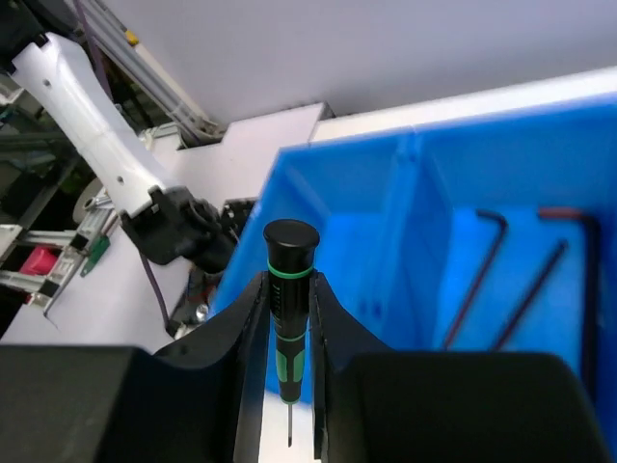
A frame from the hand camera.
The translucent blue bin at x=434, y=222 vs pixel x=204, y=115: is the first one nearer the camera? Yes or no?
Yes.

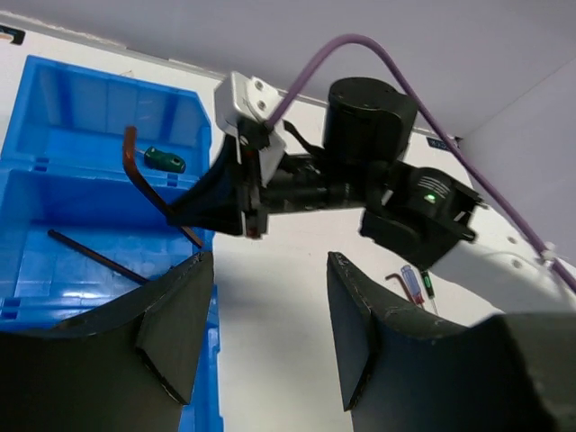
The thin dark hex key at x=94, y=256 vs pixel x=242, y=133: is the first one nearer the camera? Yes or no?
No.

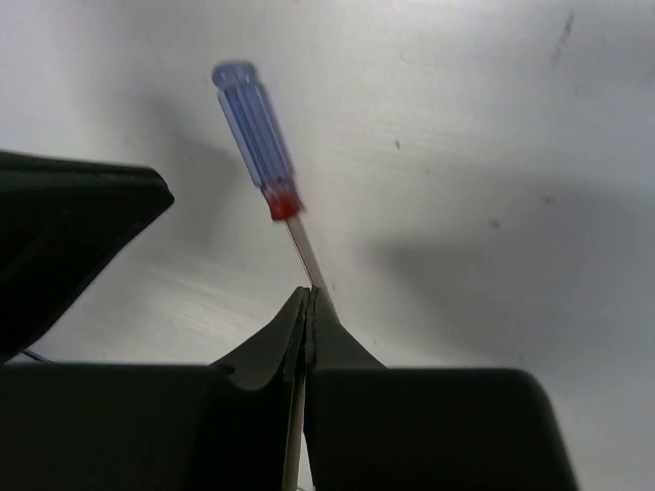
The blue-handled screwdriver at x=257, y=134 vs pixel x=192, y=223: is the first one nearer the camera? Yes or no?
Yes.

